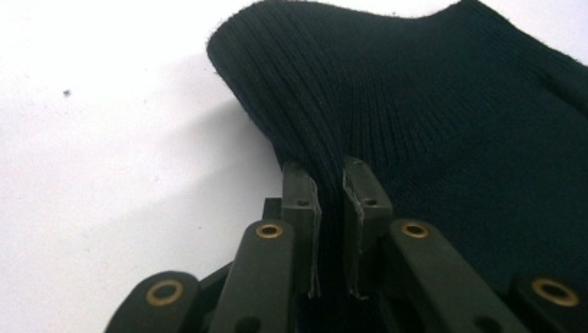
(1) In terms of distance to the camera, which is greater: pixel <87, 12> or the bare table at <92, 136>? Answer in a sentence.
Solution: Of pixel <87, 12> and the bare table at <92, 136>, the one with the larger depth is pixel <87, 12>.
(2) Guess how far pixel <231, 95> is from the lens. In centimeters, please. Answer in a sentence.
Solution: Pixel <231, 95> appears at a camera distance of 13.8 centimeters.
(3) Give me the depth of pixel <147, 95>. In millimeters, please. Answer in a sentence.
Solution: The distance from the camera to pixel <147, 95> is 129 millimeters.
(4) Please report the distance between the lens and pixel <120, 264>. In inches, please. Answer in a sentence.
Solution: Pixel <120, 264> has a depth from the camera of 3.8 inches.
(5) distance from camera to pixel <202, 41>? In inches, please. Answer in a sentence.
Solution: The depth of pixel <202, 41> is 6.0 inches.
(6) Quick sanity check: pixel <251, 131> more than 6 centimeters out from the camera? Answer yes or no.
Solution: yes
